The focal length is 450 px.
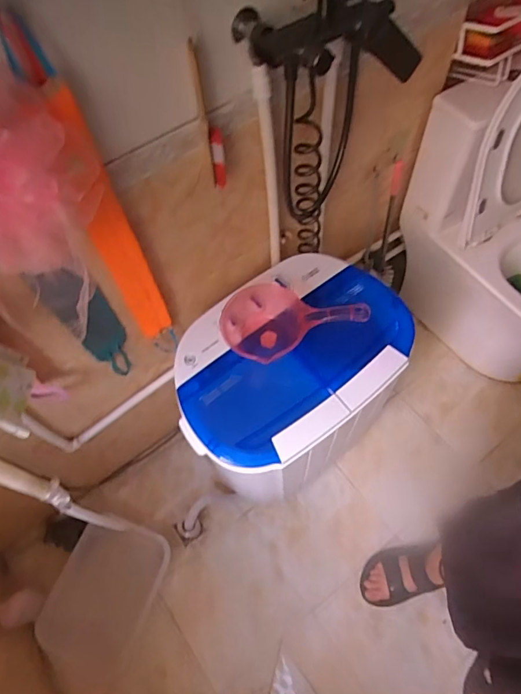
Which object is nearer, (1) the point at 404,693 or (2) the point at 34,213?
(2) the point at 34,213

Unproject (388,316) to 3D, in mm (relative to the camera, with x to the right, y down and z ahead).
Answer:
(250, -61, 884)

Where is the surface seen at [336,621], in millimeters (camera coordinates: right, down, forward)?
(186, 676, 1112)

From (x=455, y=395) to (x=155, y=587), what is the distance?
96.5 cm

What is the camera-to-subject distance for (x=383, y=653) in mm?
1090

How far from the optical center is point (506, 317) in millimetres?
1094

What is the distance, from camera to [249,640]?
1106 millimetres

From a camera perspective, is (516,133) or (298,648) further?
(298,648)

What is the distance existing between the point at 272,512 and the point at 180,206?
0.824m

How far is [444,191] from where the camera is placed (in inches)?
42.32

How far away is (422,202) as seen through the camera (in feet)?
3.612

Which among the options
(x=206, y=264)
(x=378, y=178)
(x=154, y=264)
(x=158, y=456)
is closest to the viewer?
(x=154, y=264)

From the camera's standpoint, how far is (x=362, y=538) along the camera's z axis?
3.844 feet

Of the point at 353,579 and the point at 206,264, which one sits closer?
the point at 206,264

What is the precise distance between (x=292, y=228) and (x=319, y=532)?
77.7cm

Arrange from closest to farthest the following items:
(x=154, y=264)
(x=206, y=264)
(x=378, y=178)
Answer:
(x=154, y=264) < (x=206, y=264) < (x=378, y=178)

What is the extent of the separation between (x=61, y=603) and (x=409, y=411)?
101.7 cm

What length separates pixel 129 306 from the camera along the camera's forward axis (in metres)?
0.826

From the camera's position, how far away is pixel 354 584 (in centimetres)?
113.5

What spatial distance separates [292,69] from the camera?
556 millimetres

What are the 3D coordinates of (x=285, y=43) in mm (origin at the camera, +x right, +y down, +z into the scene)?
(29, -361, 537)

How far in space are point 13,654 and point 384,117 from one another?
55.02 inches

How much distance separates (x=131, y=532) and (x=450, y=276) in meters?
1.048
